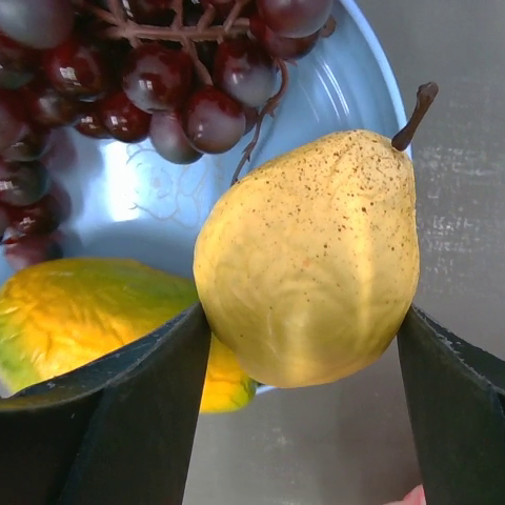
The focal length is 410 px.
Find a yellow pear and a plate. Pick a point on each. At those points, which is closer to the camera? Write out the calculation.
Yellow pear: pixel (307, 249), depth ≈ 10.9 cm
Plate: pixel (141, 205), depth ≈ 18.5 cm
Comparison: 10.9 < 18.5
Closer: yellow pear
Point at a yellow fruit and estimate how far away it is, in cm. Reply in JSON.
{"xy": [64, 312], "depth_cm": 14.0}
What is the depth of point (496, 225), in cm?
18.8
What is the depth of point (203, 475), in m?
0.249
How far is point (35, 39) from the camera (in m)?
0.107
